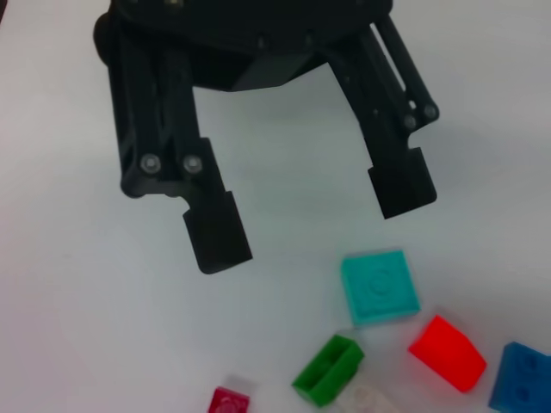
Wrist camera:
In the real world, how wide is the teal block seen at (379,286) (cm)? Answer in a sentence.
From the image, the width of the teal block seen at (379,286) is estimated at 3cm.
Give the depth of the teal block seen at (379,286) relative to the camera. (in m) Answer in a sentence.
The camera sees the teal block seen at (379,286) at a depth of 0.25m.
